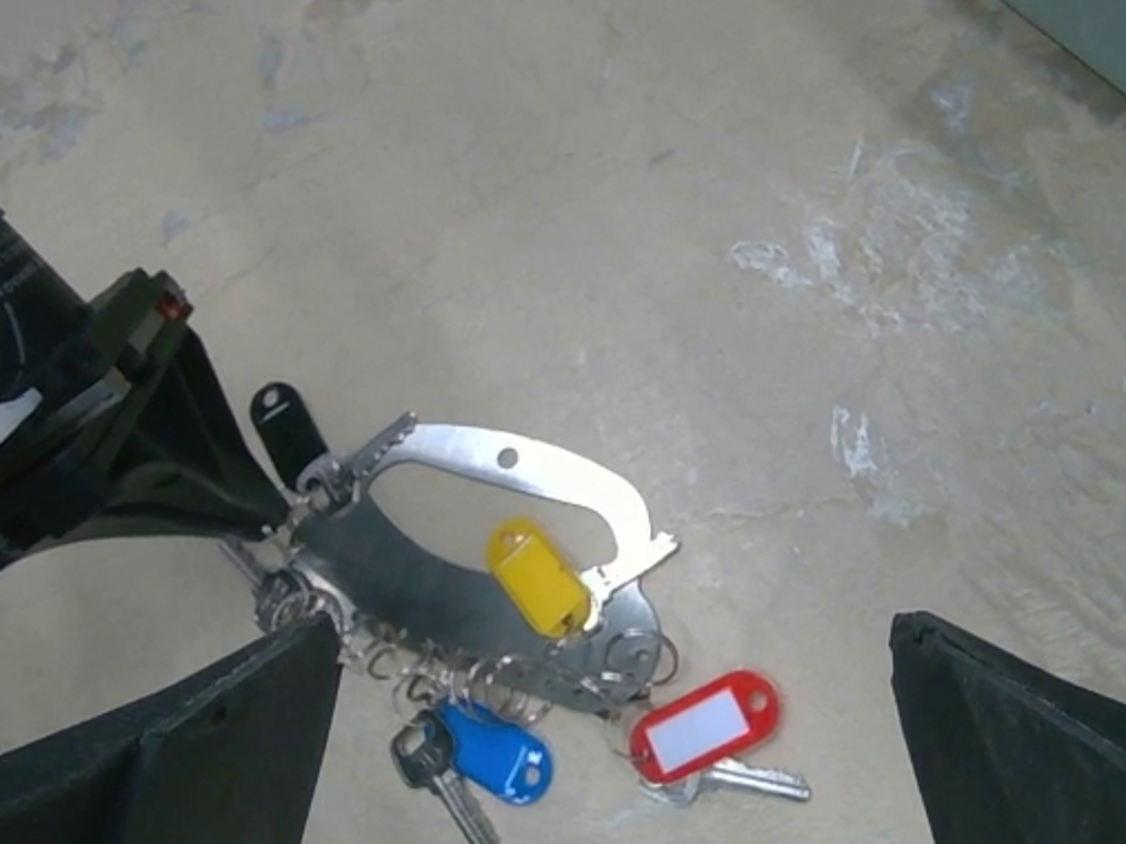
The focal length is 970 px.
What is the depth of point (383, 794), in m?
0.323
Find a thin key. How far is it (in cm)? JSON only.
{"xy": [423, 745], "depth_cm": 32.2}
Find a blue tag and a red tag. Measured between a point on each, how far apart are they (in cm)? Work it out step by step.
Blue tag: pixel (500, 758), depth ≈ 31.0 cm
Red tag: pixel (716, 722), depth ≈ 29.3 cm
Offset across the image ≈ 7.0 cm
Depth offset = 31.0 - 29.3 = 1.7 cm
Total distance = √(offset across the image² + depth offset²) = √(7.0² + 1.7²) = 7.2 cm
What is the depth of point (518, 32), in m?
0.420
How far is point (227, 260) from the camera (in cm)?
42.6
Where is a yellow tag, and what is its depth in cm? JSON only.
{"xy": [551, 600], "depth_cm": 32.2}
